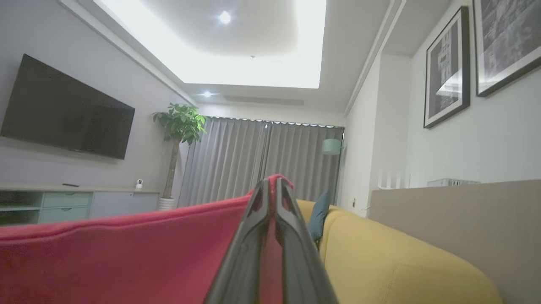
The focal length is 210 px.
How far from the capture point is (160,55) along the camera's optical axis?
285.0cm

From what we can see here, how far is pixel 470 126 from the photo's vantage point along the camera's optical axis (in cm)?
101.7

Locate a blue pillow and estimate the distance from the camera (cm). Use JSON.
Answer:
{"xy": [319, 220], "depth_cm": 180.3}

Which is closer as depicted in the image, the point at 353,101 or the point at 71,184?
the point at 71,184

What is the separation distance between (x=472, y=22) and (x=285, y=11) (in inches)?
58.85

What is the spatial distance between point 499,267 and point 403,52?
1944mm

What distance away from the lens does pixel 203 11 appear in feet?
6.960

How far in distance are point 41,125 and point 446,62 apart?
319.1 cm

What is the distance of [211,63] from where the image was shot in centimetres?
302.2

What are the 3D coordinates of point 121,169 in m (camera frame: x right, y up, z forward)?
(-2.000, -0.013, 2.762)

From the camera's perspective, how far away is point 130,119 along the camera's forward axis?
2699mm

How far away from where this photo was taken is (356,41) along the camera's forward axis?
2.112 metres

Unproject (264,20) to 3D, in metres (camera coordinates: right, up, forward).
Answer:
(-0.068, 1.525, 2.110)

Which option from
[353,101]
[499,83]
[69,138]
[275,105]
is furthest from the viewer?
[275,105]

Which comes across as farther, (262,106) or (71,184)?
(262,106)

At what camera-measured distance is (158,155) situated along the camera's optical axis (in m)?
3.397

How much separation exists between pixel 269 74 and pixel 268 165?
5.241 feet

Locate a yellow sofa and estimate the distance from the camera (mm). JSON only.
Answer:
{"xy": [380, 253], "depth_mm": 596}

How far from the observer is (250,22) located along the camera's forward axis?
2.165 meters
